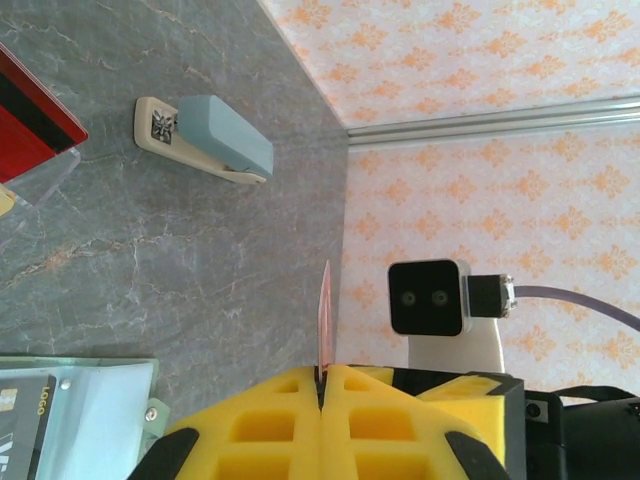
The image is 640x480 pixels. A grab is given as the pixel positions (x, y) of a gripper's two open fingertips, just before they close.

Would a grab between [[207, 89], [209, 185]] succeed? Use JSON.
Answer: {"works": true}

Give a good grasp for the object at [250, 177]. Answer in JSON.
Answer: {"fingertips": [[206, 93], [225, 186]]}

